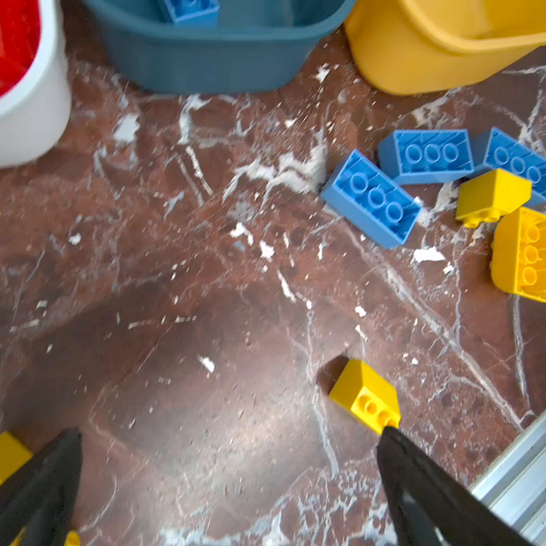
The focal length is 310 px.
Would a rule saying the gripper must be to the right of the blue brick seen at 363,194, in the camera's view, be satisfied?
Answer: no
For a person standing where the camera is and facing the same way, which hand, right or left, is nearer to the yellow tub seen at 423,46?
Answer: right
